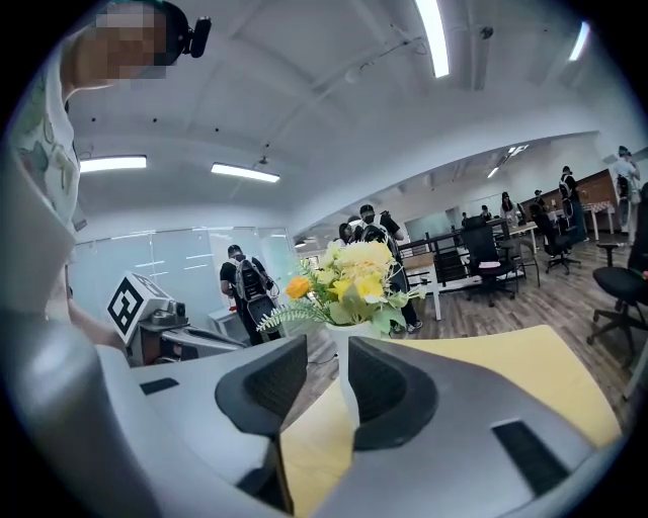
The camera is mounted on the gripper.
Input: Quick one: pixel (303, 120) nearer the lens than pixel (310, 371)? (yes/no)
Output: no
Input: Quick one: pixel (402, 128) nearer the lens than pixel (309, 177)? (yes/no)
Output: yes
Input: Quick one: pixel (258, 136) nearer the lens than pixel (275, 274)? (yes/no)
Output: yes
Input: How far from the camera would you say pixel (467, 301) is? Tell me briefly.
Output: 1.80m from the camera.
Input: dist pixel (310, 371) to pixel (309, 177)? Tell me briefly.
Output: Estimated: 4.46m.
